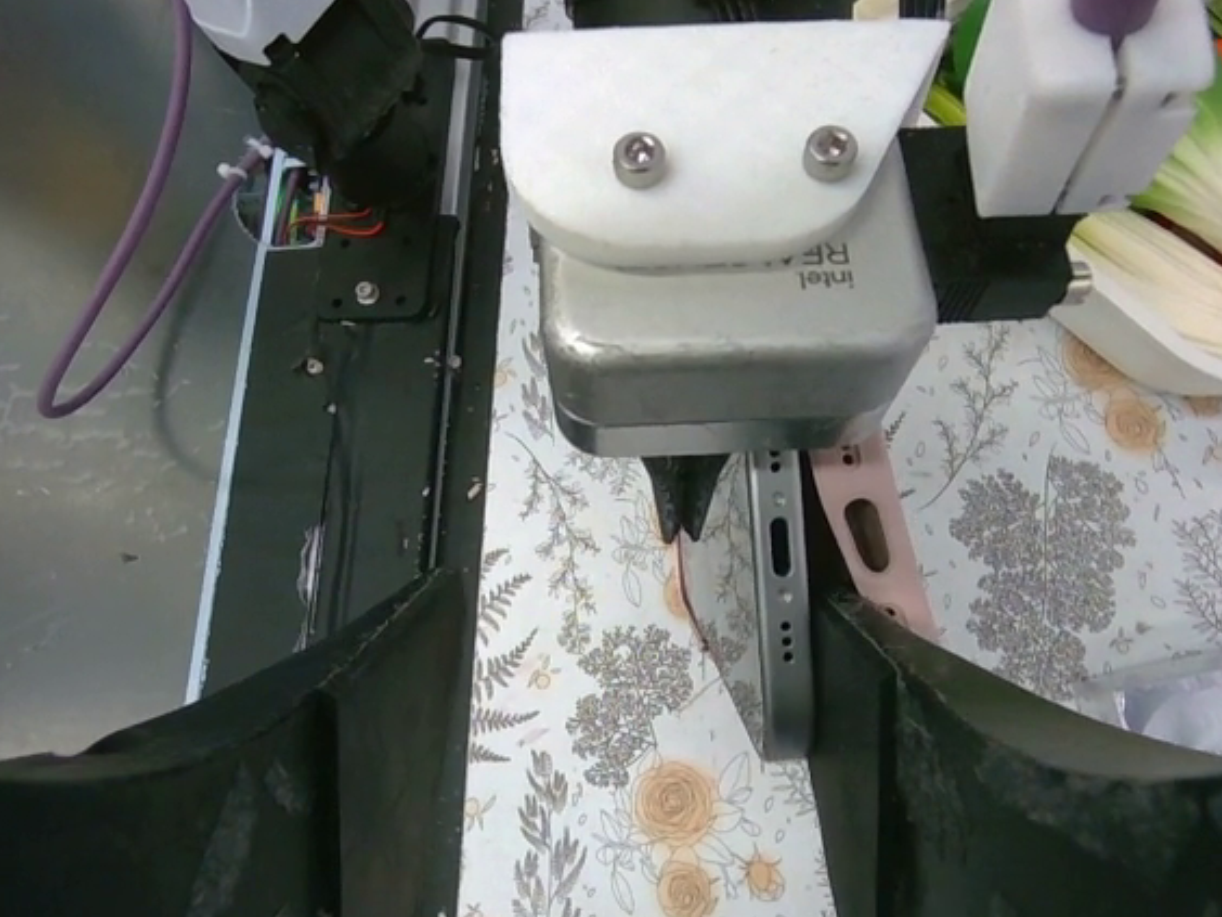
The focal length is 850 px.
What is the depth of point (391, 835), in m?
0.110
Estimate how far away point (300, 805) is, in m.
0.081
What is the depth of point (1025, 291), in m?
0.092
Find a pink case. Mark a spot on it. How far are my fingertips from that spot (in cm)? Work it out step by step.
Where the fingertips would meet: at (618, 592), depth: about 14.9 cm
Pink case: at (852, 473), depth: about 12.3 cm
Ahead = object depth - fingertip depth = 12.3 - 14.9 = -2.6 cm
Right of the fingertips: about 3.4 cm
Down from the fingertips: about -2.1 cm
Distance = sqrt(ahead^2 + right^2 + down^2) = sqrt((-2.6)^2 + 3.4^2 + (-2.1)^2) = 4.8 cm
